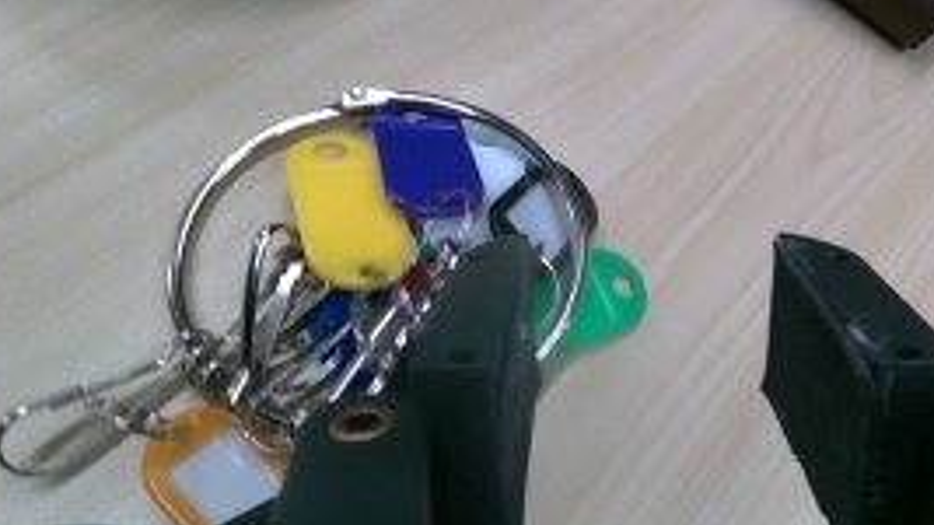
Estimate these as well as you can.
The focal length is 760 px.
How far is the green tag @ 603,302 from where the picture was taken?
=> 0.18 metres
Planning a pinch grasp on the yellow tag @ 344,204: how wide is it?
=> 0.02 metres
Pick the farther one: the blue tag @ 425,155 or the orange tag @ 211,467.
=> the blue tag
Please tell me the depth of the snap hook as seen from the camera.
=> 0.14 metres
